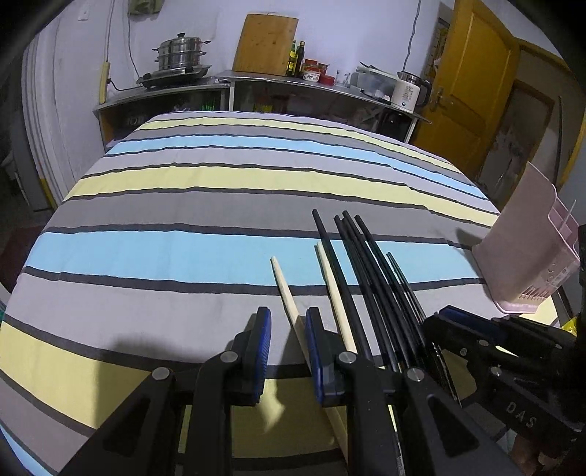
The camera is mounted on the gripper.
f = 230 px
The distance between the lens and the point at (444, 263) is 184 millimetres.
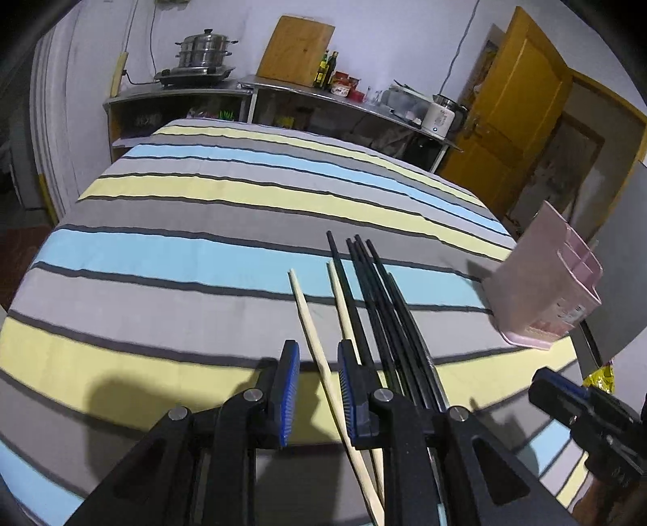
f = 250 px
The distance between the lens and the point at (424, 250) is 269 millimetres.
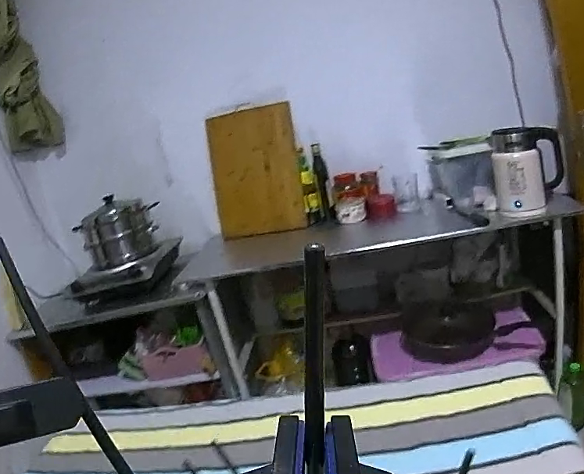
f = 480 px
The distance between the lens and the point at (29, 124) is 1606 millimetres.
